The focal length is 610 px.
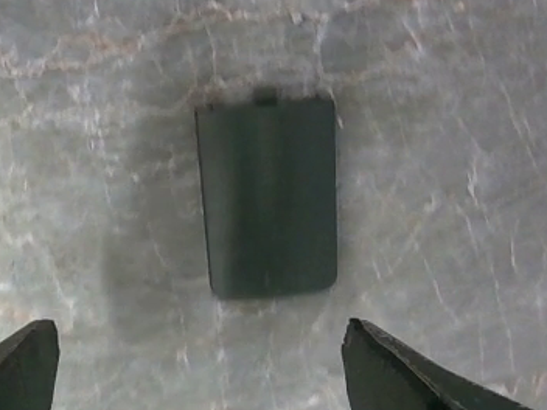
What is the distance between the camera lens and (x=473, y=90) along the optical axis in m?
0.182

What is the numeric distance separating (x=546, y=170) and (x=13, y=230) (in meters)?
0.158

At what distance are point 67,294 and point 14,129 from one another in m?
0.050

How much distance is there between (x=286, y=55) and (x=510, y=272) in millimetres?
97

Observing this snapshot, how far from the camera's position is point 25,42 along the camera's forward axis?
15.9 cm

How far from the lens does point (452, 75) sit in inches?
7.09

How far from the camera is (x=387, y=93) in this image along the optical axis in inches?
7.02

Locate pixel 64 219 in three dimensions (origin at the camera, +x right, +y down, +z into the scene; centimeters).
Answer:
(-6.0, 0.4, 17.0)

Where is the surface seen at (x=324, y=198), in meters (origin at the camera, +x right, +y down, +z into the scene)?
(0.014, -0.002, 0.178)

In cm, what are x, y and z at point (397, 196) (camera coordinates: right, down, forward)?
(3.6, -0.2, 18.5)

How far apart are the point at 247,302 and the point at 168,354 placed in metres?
0.030

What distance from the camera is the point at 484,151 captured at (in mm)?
187

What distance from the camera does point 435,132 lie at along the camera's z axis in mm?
183

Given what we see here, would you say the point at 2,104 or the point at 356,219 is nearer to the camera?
the point at 2,104

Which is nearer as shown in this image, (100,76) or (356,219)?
(100,76)

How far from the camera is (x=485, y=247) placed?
19.3 centimetres

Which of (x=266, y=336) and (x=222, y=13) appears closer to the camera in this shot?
(x=222, y=13)

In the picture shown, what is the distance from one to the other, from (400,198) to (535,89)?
4.8 centimetres

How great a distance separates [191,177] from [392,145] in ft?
0.192

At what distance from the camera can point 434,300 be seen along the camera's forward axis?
7.67 inches

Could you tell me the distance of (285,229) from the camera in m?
0.178
